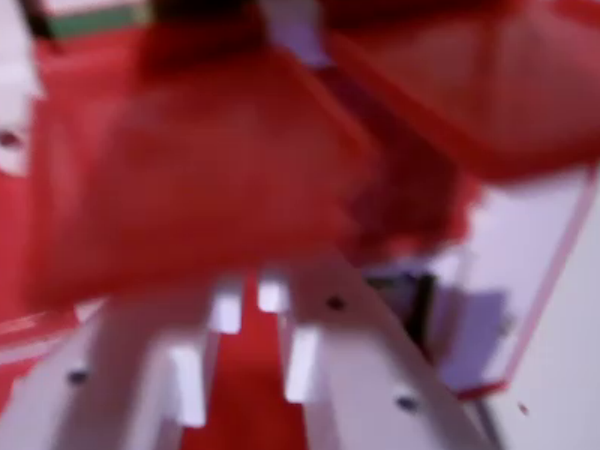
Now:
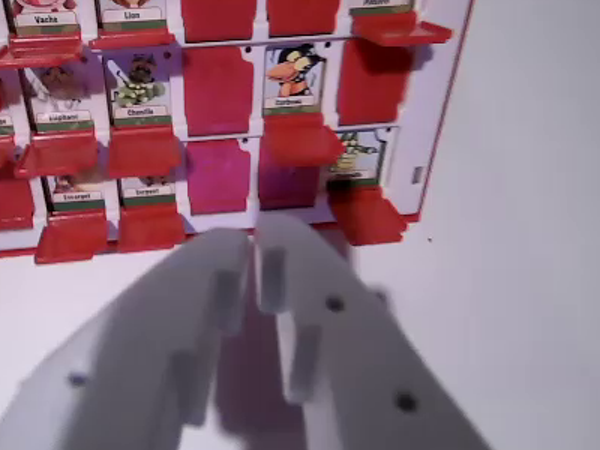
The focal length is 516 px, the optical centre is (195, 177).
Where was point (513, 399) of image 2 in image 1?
out of view
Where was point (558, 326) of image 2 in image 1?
out of view
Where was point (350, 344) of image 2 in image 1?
on the gripper
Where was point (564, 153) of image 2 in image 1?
out of view
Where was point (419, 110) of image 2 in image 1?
[521, 207]
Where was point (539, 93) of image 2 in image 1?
out of view
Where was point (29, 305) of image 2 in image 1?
out of view
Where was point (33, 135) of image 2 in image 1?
out of view
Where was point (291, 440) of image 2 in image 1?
out of view
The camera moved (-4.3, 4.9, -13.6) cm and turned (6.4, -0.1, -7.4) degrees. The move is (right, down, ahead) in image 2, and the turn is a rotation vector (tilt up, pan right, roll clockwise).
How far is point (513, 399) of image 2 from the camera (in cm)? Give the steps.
In image 1: out of view, so can't triangulate
Depth ~ 23.4 cm
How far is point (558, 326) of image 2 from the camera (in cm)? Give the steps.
In image 1: out of view, so can't triangulate
Depth ~ 24.4 cm
